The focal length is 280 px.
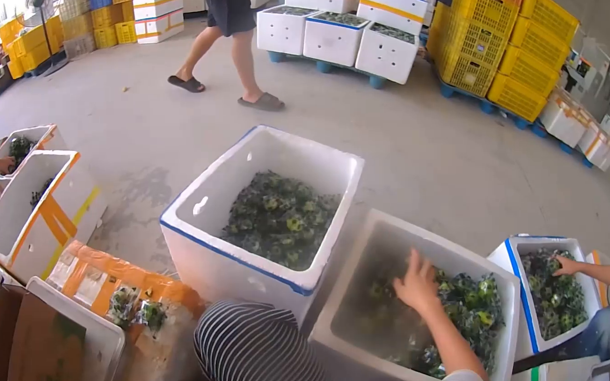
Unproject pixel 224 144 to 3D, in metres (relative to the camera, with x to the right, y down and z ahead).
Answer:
(-0.413, -0.240, 1.381)

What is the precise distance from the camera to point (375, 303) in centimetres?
59.9

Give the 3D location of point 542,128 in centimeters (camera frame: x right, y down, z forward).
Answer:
(210.1, -61.4, 176.5)

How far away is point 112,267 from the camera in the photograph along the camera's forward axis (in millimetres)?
509

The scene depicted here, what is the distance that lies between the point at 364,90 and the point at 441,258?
136.3cm

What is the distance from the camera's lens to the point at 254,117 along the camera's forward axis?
1.477 meters

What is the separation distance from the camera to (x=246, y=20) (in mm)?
1049

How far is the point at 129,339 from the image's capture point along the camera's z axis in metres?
0.404

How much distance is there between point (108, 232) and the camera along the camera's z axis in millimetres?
863

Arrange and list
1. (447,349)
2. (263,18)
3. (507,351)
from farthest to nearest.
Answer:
(263,18), (507,351), (447,349)

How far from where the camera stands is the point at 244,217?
85.4 centimetres

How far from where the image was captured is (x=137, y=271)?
0.520m

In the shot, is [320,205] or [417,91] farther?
[417,91]

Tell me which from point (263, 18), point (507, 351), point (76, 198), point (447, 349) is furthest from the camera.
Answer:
point (263, 18)

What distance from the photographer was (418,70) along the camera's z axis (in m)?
2.046

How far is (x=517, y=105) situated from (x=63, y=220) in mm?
2688

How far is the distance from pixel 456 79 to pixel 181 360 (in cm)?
220.1

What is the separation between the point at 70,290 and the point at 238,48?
1.229m

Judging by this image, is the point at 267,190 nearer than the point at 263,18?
Yes

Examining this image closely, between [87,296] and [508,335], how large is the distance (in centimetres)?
97.8

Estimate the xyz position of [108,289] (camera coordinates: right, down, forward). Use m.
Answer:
(-0.427, 0.205, 0.464)

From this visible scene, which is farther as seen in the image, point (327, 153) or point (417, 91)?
point (417, 91)

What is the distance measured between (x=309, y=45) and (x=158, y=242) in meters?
1.467
